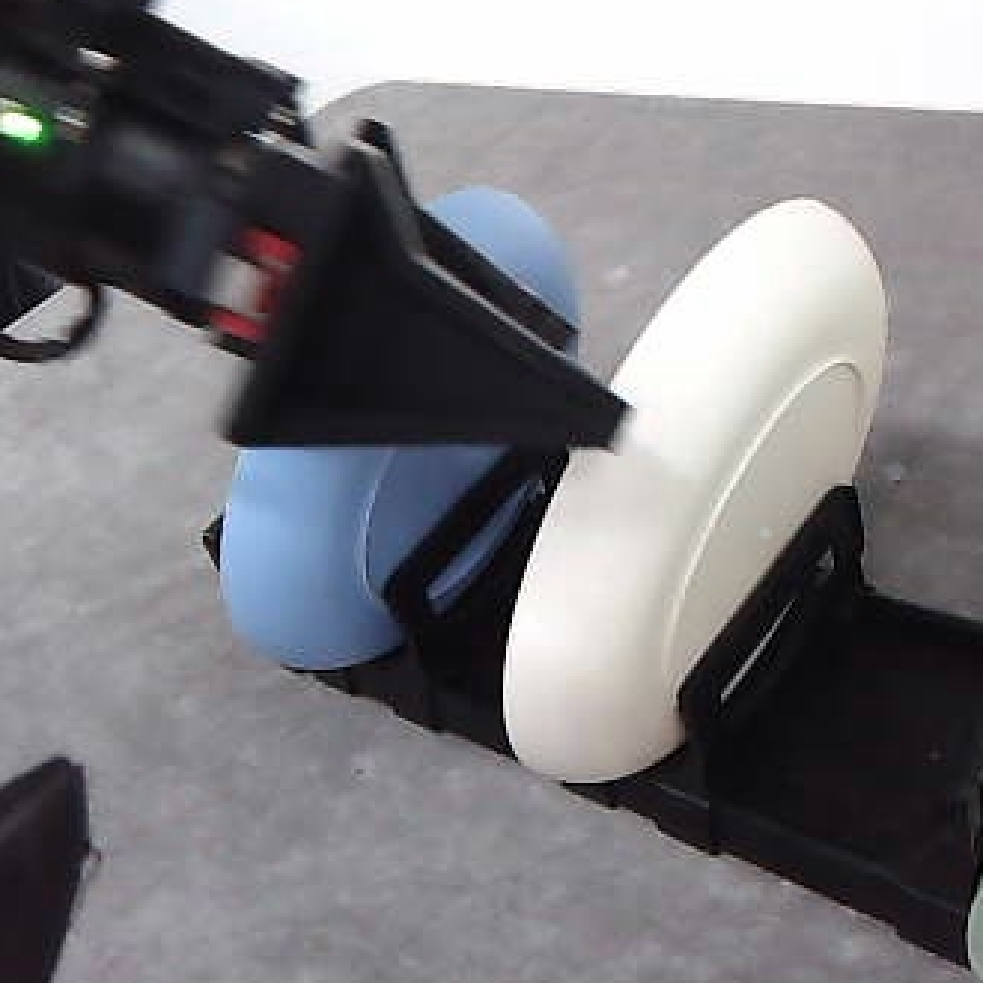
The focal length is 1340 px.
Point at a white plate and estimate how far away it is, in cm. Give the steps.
Pixel: (752, 376)
Endpoints: (519, 759), (857, 232)
Apparent span = √((857 - 519)² + (759 - 232)²) = 626 px
Physical span ≈ 18.4 cm
Depth = focal length × physical span / apparent span = 1340 × 18.4 / 626 = 39.4 cm
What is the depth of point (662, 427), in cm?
34.8
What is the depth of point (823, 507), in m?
0.451
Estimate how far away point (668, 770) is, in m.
0.453
